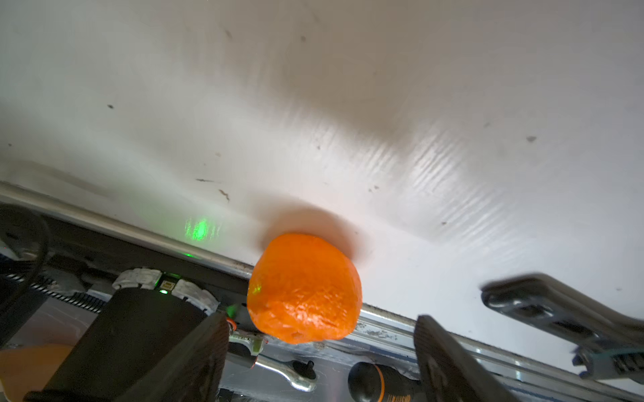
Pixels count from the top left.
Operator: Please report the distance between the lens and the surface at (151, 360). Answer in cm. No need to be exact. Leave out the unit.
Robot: 13
